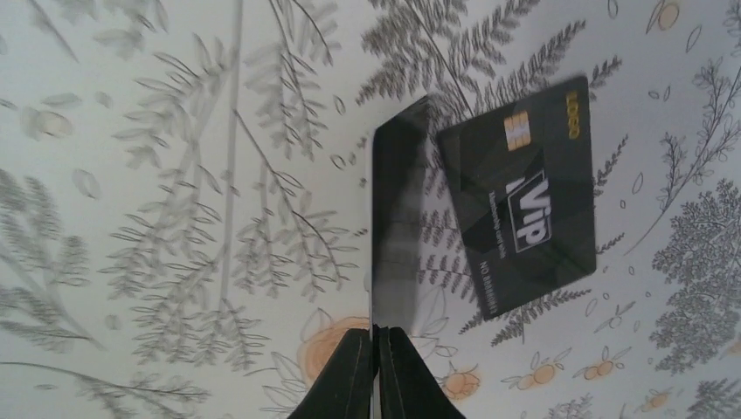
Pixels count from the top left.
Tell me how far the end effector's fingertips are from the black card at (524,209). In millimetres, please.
76 mm

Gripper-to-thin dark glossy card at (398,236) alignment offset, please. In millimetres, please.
6 mm to the right / 9 mm up

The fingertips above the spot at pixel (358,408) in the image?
yes

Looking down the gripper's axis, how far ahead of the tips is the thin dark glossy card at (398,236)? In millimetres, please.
41 mm

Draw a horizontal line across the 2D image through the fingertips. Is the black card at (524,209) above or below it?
above

